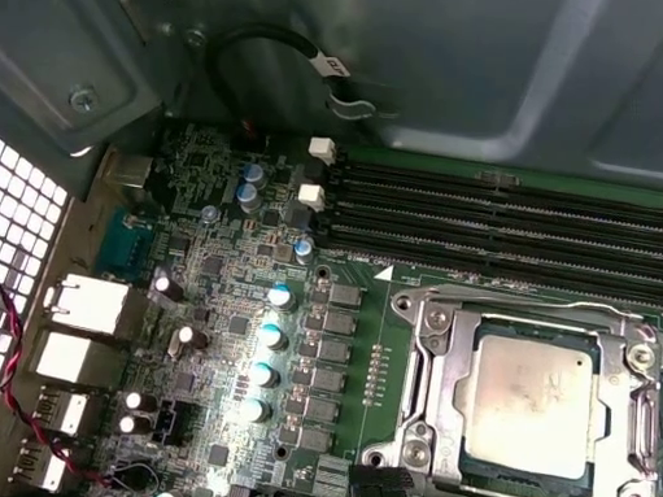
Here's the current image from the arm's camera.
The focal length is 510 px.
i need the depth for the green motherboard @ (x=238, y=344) 18.9cm
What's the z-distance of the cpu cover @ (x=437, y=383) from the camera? 17.2cm
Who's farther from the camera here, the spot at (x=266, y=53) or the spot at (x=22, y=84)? the spot at (x=266, y=53)
